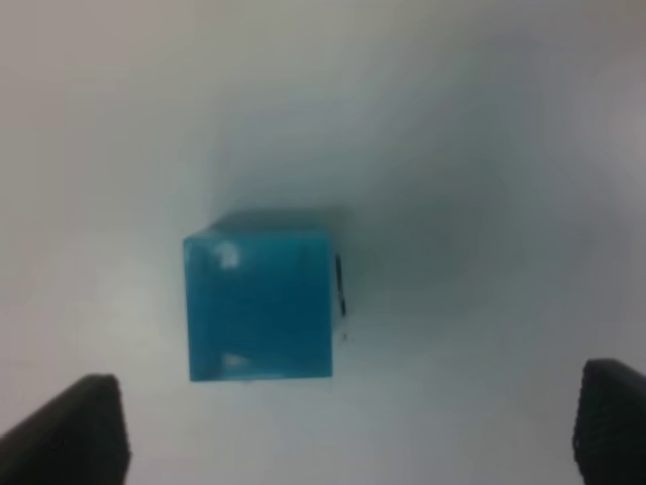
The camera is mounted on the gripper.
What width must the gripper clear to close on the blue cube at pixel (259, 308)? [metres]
About 0.038 metres
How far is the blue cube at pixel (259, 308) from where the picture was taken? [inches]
About 6.4 inches
